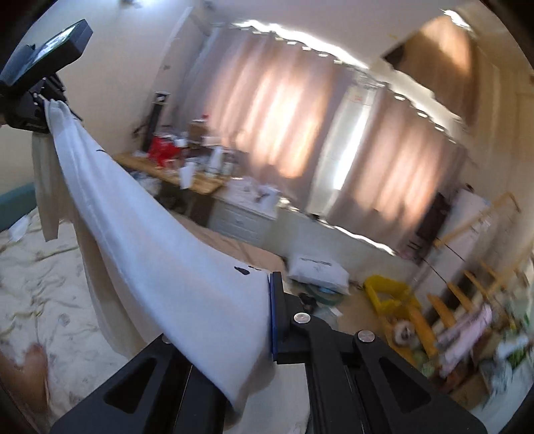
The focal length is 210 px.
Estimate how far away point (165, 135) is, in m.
1.210
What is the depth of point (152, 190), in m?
1.093
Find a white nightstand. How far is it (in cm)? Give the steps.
Pixel: (238, 217)
Edge pixels: (214, 205), (271, 225)
Span in pixels = sqrt((271 - 214)**2 + (225 - 205)**2) = 60 px
Actual span ~ 46.6 cm
Distance = focal length * actual span / span in pixels = 210 * 46.6 / 60 = 163.1 cm
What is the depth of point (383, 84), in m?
1.370
